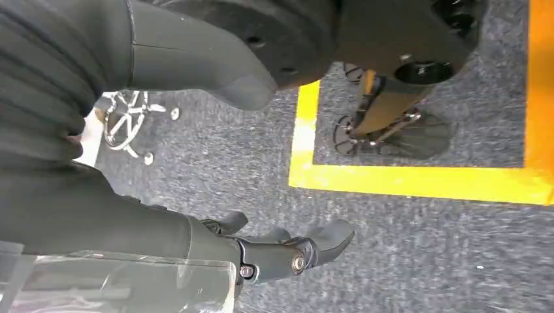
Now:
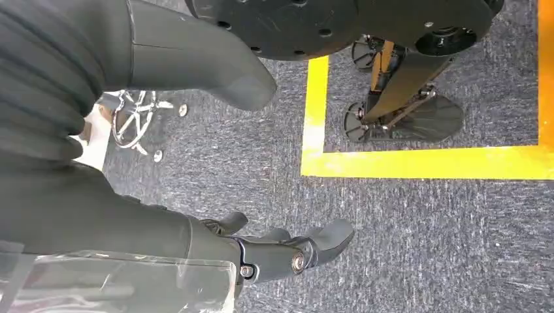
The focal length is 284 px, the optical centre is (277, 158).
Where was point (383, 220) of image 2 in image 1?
[369, 236]
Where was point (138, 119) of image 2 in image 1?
[130, 121]
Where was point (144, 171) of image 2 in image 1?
[134, 174]
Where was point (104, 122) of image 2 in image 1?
[97, 123]
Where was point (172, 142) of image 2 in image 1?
[163, 145]
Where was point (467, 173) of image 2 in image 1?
[453, 193]
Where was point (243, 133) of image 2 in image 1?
[233, 140]
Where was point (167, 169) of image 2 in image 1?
[157, 172]
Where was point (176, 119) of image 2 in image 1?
[168, 122]
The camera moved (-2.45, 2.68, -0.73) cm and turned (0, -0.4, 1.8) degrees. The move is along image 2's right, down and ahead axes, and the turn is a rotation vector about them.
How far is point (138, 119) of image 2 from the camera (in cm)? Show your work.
In image 1: (130, 121)
Lens distortion: small
With the camera's turn undone = (130, 121) rotated by (0, 0.4, -1.8) degrees = (131, 126)
Shift in x = 131 - 138 = -7 px, too small to triangulate
Estimated depth ≈ 115.2 cm
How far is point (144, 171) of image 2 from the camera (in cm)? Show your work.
In image 1: (134, 174)
Lens distortion: small
With the camera's turn undone = (134, 174) rotated by (0, 0.4, -1.8) degrees = (137, 178)
Shift in x = 137 - 144 = -7 px, too small to triangulate
Estimated depth ≈ 114.4 cm
